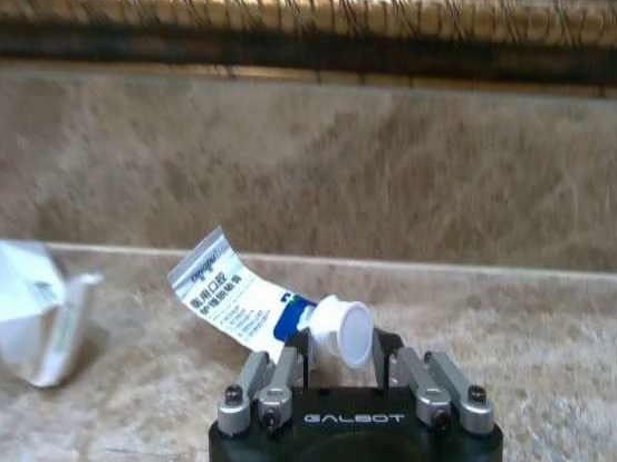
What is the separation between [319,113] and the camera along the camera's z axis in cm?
30.3

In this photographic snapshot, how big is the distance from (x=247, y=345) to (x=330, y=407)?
0.12 meters

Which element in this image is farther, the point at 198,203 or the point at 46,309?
the point at 198,203

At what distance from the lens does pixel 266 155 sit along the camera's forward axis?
318mm

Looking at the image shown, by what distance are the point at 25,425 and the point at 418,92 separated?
319mm

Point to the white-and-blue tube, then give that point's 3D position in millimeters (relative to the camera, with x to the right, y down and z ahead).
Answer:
(242, 305), at (-47, 40, 265)

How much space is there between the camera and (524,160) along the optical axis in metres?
0.30

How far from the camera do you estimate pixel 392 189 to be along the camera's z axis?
0.32 metres

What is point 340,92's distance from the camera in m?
0.30

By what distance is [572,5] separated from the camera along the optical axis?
24.9cm

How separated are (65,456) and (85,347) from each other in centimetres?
7.2

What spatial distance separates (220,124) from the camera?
0.31m

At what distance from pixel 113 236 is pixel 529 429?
0.36 metres

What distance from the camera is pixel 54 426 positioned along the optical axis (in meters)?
0.22

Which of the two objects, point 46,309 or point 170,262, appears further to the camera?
point 170,262

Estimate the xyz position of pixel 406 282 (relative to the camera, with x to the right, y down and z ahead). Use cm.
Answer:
(8.9, 3.5, 32.5)

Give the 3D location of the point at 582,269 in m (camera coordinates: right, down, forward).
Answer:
(0.261, 0.028, 0.332)
